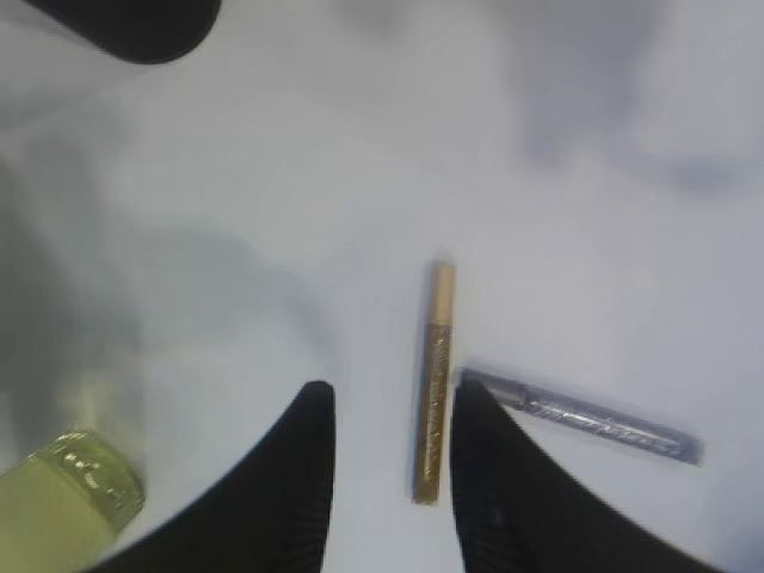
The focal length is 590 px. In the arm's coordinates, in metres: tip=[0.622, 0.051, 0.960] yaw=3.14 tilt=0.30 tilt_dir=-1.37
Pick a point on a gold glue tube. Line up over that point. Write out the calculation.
Gold glue tube: at (436, 355)
Where the gripper would land: (410, 301)
Error right in the picture ≈ 0.013 m
Error up in the picture ≈ -0.026 m
Picture right, in the arm's axes = (cos(yaw), sin(yaw)) = (cos(3.14), sin(3.14)) = (-1.000, 0.002)
Picture up, in the arm's axes = (-sin(yaw), cos(yaw)) = (-0.002, -1.000)
Move = error right × picture right + error up × picture up = 0.013 × (-1.000, 0.002) + (-0.026) × (-0.002, -1.000) = (-0.013, 0.026) m
Target = tip + move = (0.622, 0.051) + (-0.013, 0.026) = (0.609, 0.077) m
Distance to move = √((-0.013)² + 0.026²) = 0.029 m
Already lined up (within 0.02 m)? 0.029 ≥ 0.02, so no
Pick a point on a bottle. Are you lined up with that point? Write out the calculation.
Bottle: at (69, 498)
Where the gripper would land: (410, 301)
Error right in the picture ≈ -0.153 m
Error up in the picture ≈ -0.085 m
Picture right, in the arm's axes = (cos(yaw), sin(yaw)) = (cos(3.14), sin(3.14)) = (-1.000, 0.002)
Picture up, in the arm's axes = (-sin(yaw), cos(yaw)) = (-0.002, -1.000)
Move = error right × picture right + error up × picture up = -0.153 × (-1.000, 0.002) + (-0.085) × (-0.002, -1.000) = (0.153, 0.085) m
Target = tip + move = (0.622, 0.051) + (0.153, 0.085) = (0.775, 0.136) m
Distance to move = √(0.153² + 0.085²) = 0.175 m
Lined up (within 0.02 m)? 0.175 ≥ 0.02, so no
